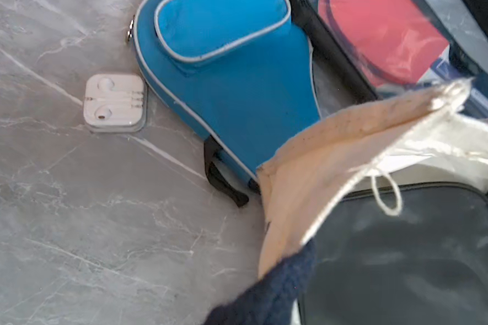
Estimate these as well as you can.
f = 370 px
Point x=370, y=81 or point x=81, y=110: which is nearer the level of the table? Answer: Point x=81, y=110
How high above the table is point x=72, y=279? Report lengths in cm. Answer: About 0.0 cm
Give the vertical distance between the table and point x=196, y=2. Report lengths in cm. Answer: About 5.2 cm
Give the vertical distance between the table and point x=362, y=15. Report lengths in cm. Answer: About 3.3 cm
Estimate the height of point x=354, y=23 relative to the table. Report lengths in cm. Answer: About 3.4 cm
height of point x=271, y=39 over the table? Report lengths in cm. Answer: About 3.6 cm
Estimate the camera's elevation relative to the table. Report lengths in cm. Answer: About 36.9 cm
